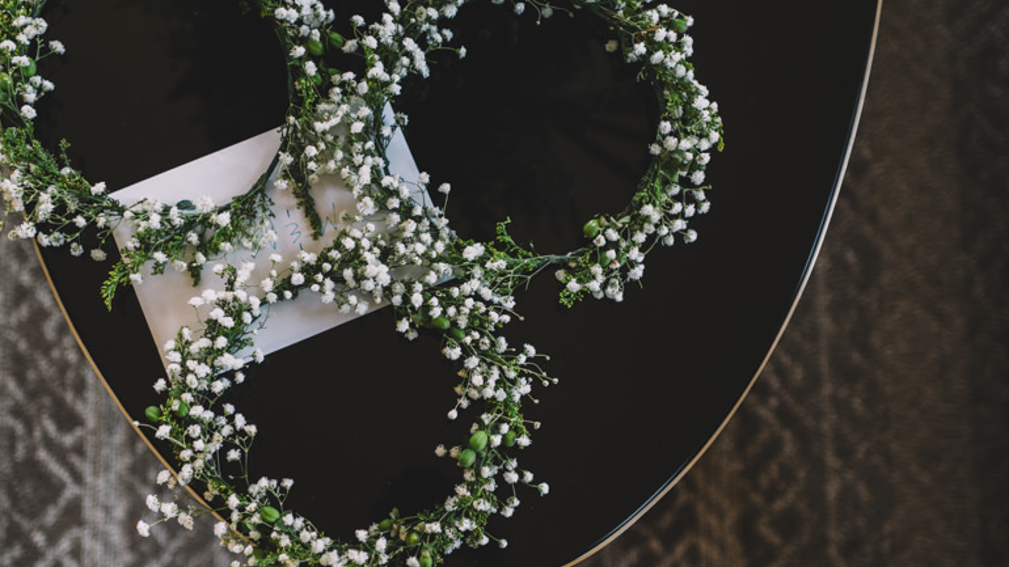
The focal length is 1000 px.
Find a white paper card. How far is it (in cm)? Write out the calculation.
Location: (286, 224)
Endpoints: (134, 287), (414, 164)
Size in the image = √((414 − 134)² + (287 − 164)²) = 306 px
Physical size ≈ 17.8 cm
Distance = focal length × physical size / size in the image = 1000 × 17.8 / 306 = 58.2 cm
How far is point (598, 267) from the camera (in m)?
0.571
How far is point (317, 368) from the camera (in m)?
0.581
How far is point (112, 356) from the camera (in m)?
0.580
